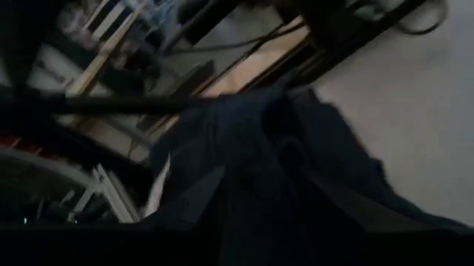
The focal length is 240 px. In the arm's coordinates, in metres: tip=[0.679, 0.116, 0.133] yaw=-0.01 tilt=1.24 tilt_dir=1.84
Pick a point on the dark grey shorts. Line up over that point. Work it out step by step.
Dark grey shorts: at (259, 159)
Where the gripper would land: (264, 177)
Gap right in the picture ≈ 0.000 m
Gap up in the picture ≈ 0.008 m
Picture right, in the arm's axes = (cos(yaw), sin(yaw)) = (cos(-0.01), sin(-0.01)) = (1.000, -0.010)
Picture up, in the arm's axes = (-sin(yaw), cos(yaw)) = (0.010, 1.000)
Move = gap right · picture right + gap up · picture up = 0.000 · (1.000, -0.010) + 0.008 · (0.010, 1.000) = (0.000, 0.008) m
New position = tip + move = (0.679, 0.116) + (0.000, 0.008) = (0.679, 0.124) m
Distance to move = √(0.000² + 0.008²) = 0.008 m
Lined up before the move (within 0.02 m)? 0.008 < 0.02, so yes
